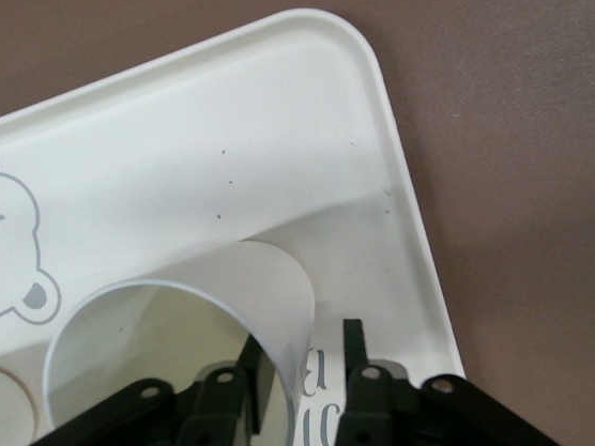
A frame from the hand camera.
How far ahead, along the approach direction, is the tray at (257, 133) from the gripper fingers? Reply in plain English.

The forward distance from the fingertips along the approach axis to the tray at (257, 133) is 3.4 centimetres.

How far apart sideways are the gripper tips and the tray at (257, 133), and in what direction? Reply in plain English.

The side offset from the fingertips to the tray at (257, 133) works out to 2.4 centimetres left.

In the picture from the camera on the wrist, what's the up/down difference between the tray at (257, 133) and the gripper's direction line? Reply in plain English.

In tool coordinates, the vertical delta from the gripper's pointing axis to the tray at (257, 133) is 8.3 centimetres up.

